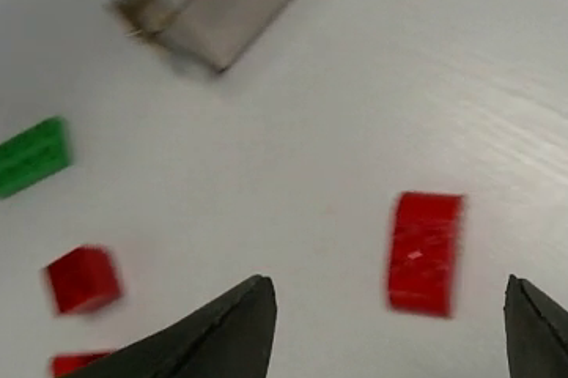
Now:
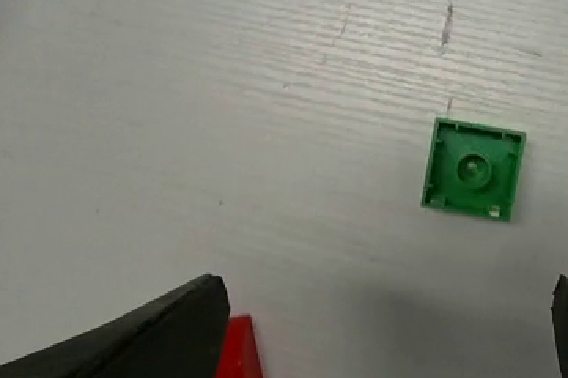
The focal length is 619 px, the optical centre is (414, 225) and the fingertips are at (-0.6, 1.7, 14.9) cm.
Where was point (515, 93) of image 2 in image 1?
out of view
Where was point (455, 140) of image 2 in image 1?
out of view
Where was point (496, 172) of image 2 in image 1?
out of view
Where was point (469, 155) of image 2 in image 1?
out of view
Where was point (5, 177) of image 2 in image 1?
[324, 60]
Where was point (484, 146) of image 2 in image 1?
out of view
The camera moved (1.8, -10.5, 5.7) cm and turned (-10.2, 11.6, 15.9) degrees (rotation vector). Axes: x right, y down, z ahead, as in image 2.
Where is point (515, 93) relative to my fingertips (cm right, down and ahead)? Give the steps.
In image 1: out of view, so can't triangulate
Depth ≈ 23.1 cm
Right of the camera = (x - centre x) · depth / focal length = (515 - 414) · 23.1 / 619 = 3.8 cm
Down from the camera = (y - centre y) · depth / focal length = (93 - 225) · 23.1 / 619 = -4.9 cm
Offset = (right, down, depth) - fingertips = (3.8, -4.9, 23.1) - (-0.6, 1.7, 14.9) = (4.4, -6.6, 8.2) cm
Between the fingers? no
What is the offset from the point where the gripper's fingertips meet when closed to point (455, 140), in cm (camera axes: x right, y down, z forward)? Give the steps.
In image 1: out of view, so can't triangulate
Depth ≈ 21.9 cm
Right of the camera = (x - centre x) · depth / focal length = (455 - 414) · 21.9 / 619 = 1.5 cm
Down from the camera = (y - centre y) · depth / focal length = (140 - 225) · 21.9 / 619 = -3.0 cm
Offset = (right, down, depth) - fingertips = (1.5, -3.0, 21.9) - (-0.6, 1.7, 14.9) = (2.1, -4.7, 7.0) cm
Between the fingers? no
